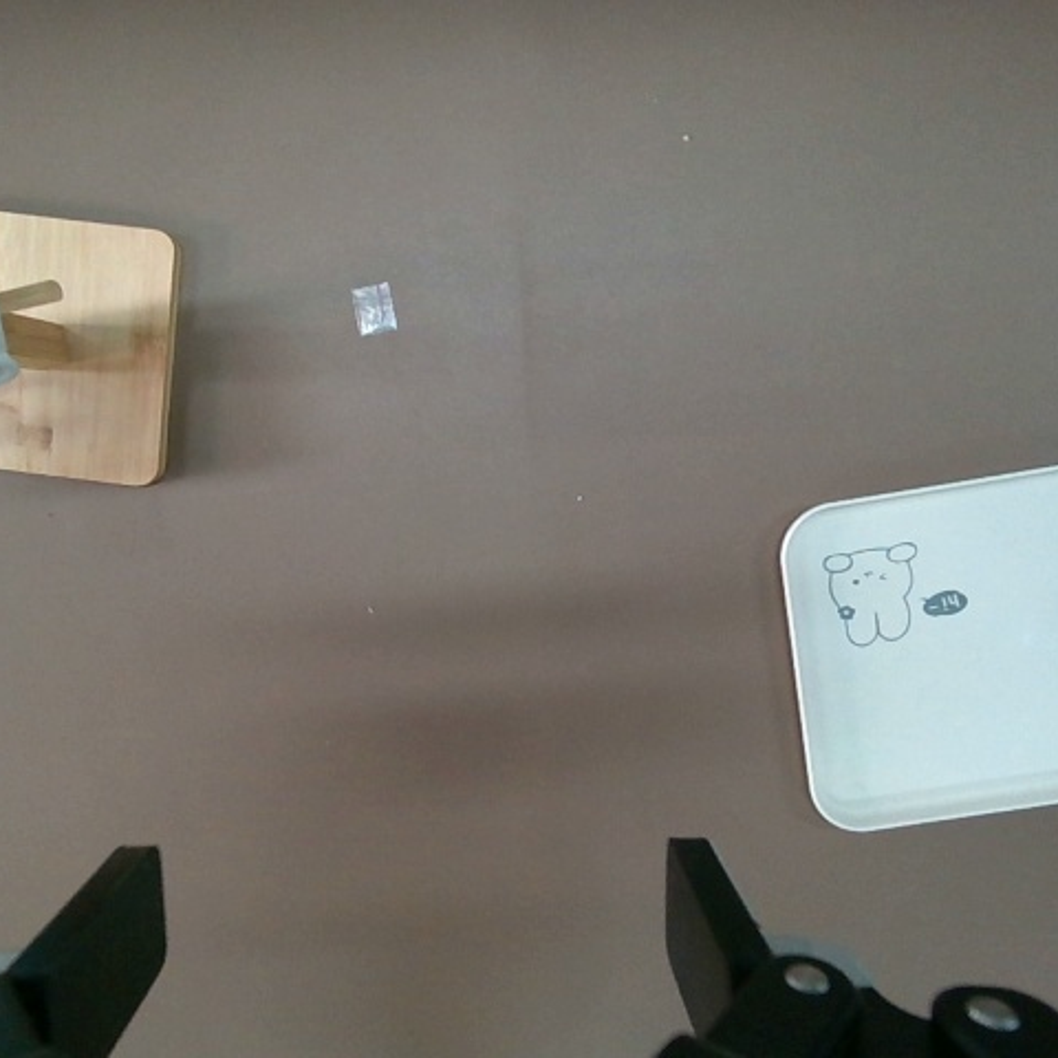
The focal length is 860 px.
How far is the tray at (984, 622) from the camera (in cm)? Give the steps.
Actual size ≈ 21.8 cm
Opposite edges: (971, 481), (1018, 808)
Apparent size = √((1018 - 971)² + (808 - 481)²) = 330 px
Distance = focal length × actual size / apparent size = 860 × 21.8 / 330 = 56.8 cm
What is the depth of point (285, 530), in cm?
55.0
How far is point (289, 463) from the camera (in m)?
0.55
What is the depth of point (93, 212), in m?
0.53
